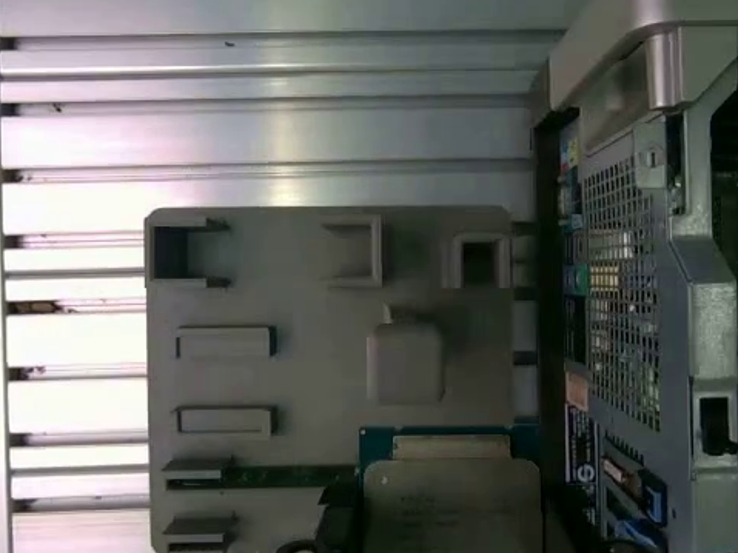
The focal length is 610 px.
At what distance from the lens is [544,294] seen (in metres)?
0.354

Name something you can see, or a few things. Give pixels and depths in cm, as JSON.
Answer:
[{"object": "cpu", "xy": [447, 542], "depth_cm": 14.1}]

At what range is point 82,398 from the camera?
1.248 feet

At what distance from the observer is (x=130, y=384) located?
37.8 cm

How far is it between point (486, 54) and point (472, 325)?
16.6cm

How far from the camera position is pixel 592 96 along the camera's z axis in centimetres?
28.8

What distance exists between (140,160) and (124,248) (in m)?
0.054

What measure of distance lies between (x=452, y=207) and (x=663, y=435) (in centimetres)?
18.5

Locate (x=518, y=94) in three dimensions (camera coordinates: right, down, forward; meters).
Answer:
(0.092, -0.112, 0.367)

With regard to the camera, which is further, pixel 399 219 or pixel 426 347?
pixel 399 219

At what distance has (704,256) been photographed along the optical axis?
206 millimetres

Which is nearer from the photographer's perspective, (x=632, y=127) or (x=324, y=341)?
(x=632, y=127)

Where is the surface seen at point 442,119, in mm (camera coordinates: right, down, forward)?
(45, -96, 369)

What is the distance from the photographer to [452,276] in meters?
0.336

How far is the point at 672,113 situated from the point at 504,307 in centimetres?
17.4

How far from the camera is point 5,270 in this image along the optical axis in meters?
0.382

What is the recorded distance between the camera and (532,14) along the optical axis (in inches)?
14.38

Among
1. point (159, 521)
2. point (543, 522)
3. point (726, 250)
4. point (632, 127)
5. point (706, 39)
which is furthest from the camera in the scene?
point (159, 521)
